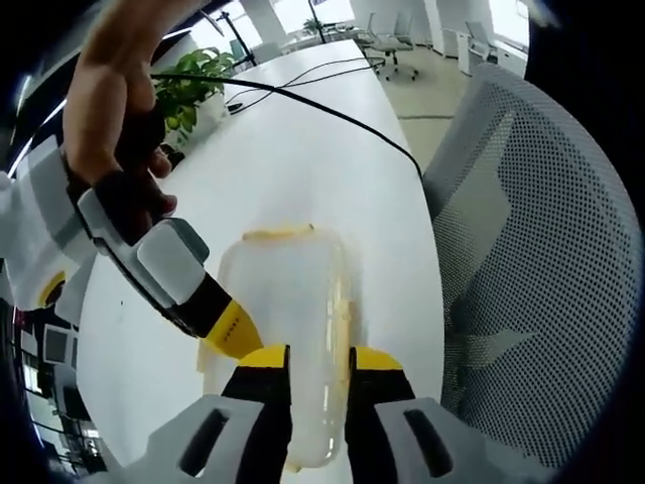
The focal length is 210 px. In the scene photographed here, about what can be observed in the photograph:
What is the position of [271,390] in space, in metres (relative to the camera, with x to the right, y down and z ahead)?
(-0.019, 0.055, 0.069)

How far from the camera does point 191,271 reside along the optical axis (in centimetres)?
7.8

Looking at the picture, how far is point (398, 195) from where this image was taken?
9.32 inches

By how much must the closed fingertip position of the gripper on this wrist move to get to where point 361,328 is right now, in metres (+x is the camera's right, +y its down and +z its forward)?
(0.041, 0.021, 0.058)

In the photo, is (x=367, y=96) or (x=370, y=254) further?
(x=367, y=96)

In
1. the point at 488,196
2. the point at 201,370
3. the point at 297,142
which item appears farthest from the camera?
the point at 297,142

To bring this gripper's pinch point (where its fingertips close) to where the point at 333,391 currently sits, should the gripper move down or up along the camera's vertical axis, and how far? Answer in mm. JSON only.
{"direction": "down", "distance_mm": 77}

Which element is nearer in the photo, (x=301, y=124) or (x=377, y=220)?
(x=377, y=220)

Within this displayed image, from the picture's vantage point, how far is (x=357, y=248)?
22.1 cm

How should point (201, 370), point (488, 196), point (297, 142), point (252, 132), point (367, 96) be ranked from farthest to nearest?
point (252, 132), point (367, 96), point (297, 142), point (201, 370), point (488, 196)

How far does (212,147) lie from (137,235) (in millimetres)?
502

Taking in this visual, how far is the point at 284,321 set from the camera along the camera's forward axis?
0.678ft

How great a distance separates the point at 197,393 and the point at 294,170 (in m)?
0.344

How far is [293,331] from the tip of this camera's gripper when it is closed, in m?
0.083

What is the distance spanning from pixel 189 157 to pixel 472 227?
0.692 meters

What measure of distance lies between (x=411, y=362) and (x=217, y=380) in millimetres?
207

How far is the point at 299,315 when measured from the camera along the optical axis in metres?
0.205

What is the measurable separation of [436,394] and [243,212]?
329 millimetres

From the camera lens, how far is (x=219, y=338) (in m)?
0.091

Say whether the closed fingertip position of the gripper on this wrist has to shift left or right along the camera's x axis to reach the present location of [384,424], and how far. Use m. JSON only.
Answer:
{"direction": "right", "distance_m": 0.022}

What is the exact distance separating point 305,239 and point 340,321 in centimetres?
10.1

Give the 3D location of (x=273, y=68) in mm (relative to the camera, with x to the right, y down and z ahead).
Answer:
(-268, -1059, 890)

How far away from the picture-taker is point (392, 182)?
0.249 meters

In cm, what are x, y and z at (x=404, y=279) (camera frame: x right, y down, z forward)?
(8.1, 2.9, 19.1)

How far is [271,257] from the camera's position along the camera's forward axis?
247mm

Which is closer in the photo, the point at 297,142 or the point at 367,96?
the point at 297,142

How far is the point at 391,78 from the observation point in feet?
6.913
